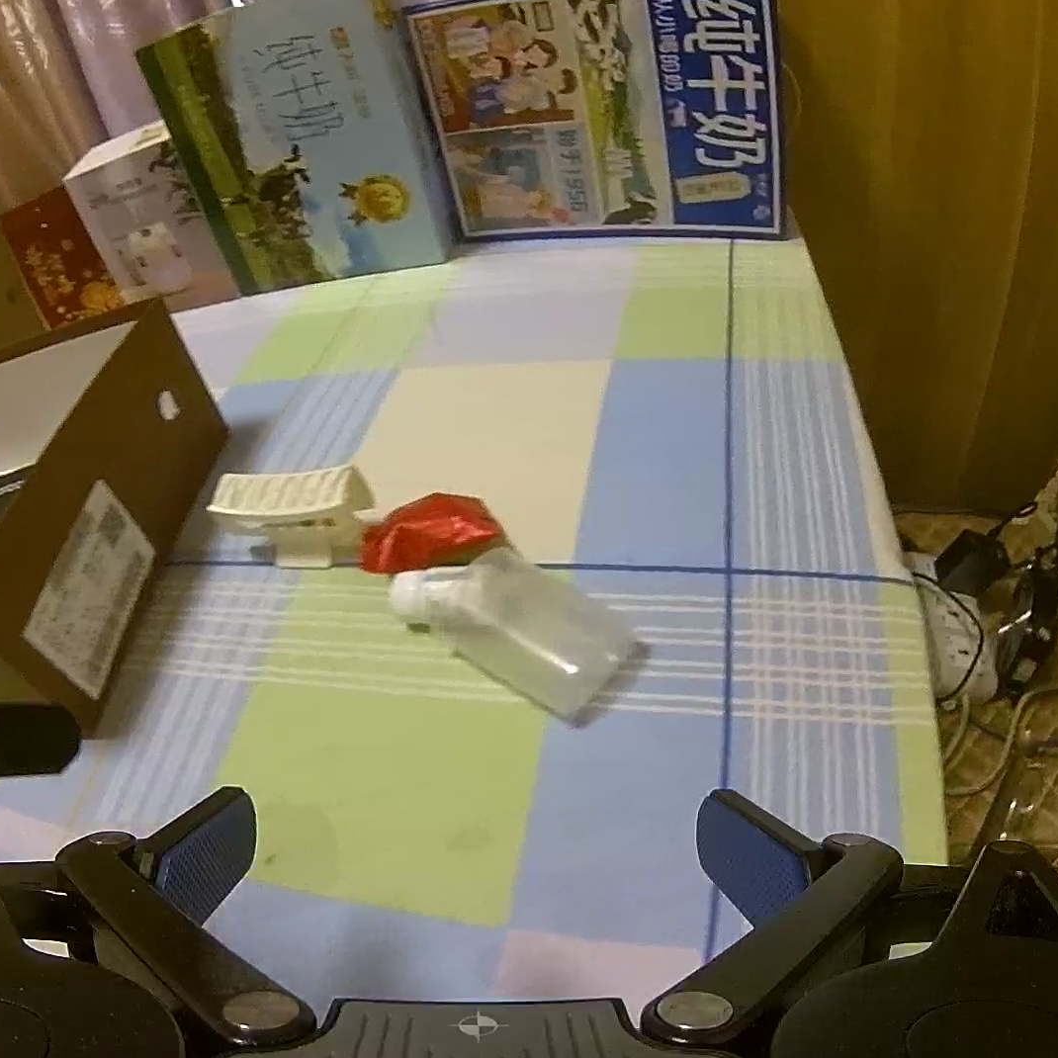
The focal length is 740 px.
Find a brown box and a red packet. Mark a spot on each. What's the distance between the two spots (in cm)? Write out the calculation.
Brown box: at (108, 406), depth ≈ 36.0 cm
Red packet: at (431, 531), depth ≈ 34.9 cm
Offset in the image plane ≈ 19.6 cm
Depth offset = 36.0 − 34.9 = 1.1 cm
Total distance = √(offset in the image plane² + depth offset²) = √(19.6² + 1.1²) = 19.6 cm
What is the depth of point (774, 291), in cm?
46.3
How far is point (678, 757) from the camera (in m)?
0.285
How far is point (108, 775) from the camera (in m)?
0.337
